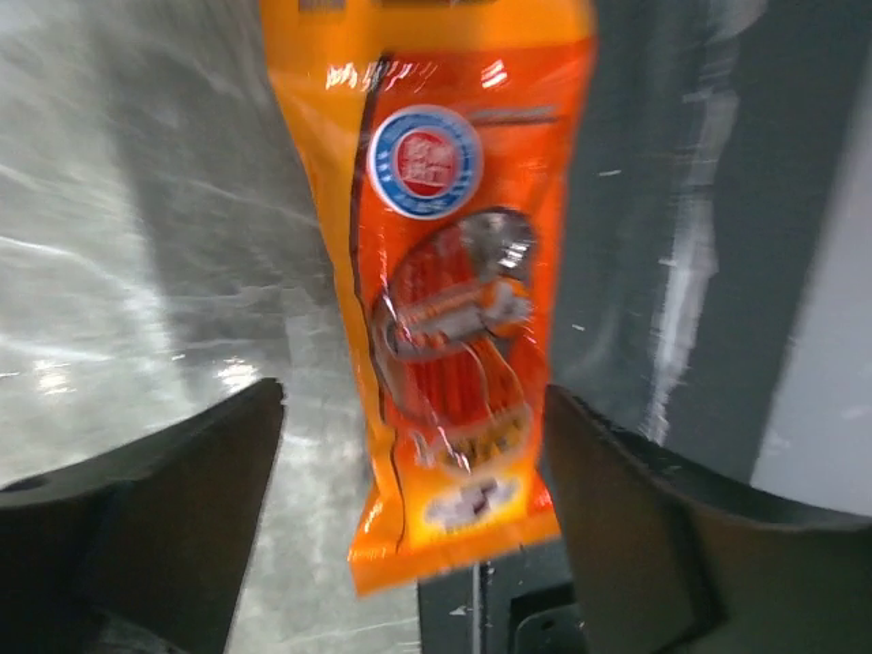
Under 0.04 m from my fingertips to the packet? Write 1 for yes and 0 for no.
0
